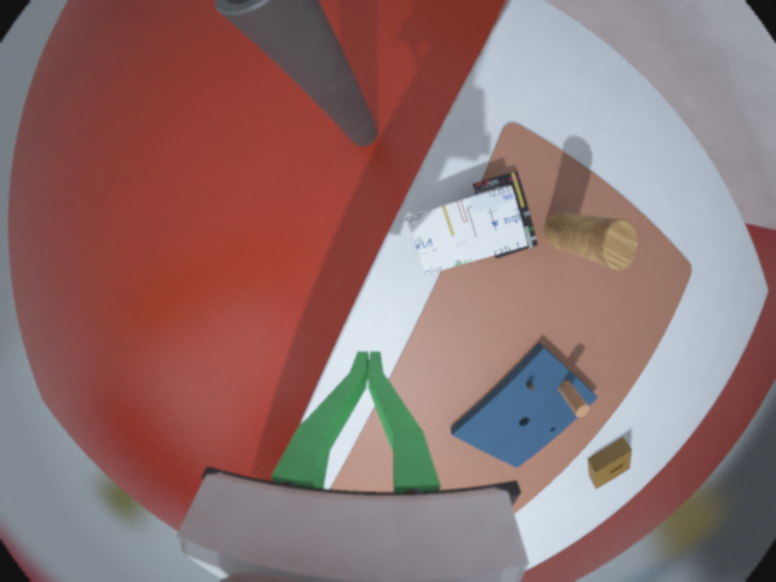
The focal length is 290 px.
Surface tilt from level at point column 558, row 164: 0 degrees
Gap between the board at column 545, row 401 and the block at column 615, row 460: 11 cm
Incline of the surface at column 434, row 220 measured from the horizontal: 8 degrees
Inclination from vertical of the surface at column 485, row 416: 89 degrees
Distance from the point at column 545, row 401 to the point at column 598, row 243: 17 cm
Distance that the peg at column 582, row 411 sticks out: 4 cm
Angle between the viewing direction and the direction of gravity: 17 degrees
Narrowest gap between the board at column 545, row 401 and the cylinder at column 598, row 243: 8 cm
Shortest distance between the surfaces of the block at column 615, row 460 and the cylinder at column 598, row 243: 30 cm
